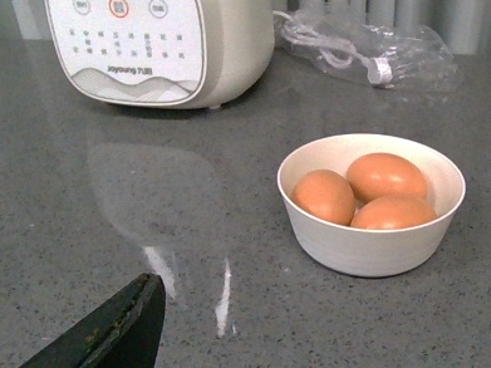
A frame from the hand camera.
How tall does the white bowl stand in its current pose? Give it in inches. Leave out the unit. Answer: 1.8
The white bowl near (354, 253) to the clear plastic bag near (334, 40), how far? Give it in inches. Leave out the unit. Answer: 16.7
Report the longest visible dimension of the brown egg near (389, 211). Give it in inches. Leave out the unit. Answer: 1.8
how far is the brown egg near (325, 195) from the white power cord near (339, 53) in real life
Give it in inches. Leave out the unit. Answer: 14.8
